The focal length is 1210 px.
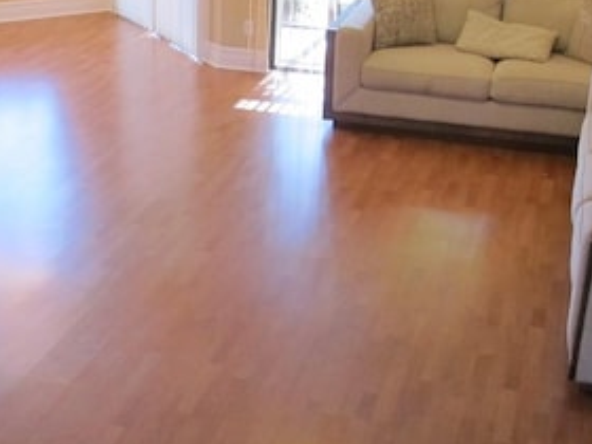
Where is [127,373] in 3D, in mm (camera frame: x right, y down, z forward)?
(-687, 619, 4927)

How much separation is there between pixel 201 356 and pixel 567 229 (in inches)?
93.6

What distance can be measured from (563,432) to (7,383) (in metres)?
2.18

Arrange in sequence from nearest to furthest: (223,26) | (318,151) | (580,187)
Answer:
(580,187), (318,151), (223,26)

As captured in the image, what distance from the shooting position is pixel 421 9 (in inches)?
316

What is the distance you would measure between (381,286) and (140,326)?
47.2 inches

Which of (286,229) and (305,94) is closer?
(286,229)

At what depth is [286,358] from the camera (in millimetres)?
5111

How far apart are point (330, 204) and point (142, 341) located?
6.12 ft

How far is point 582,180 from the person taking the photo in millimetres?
5888

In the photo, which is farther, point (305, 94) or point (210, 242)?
point (305, 94)

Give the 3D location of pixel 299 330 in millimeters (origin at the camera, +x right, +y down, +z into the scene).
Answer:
(12, 478, 5347)

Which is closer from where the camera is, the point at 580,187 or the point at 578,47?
the point at 580,187

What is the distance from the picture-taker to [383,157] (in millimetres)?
7482

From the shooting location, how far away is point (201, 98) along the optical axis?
27.6ft

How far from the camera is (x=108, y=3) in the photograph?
34.9 ft

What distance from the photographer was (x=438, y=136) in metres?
7.81

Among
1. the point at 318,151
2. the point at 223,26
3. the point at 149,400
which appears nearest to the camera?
the point at 149,400

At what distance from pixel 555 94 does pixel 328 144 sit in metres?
1.39

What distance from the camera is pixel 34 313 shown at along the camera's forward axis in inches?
211

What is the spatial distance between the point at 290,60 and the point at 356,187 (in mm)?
2434

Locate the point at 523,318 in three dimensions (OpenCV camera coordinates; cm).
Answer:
(101, 43, 555)

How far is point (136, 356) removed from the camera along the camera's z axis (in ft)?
16.6
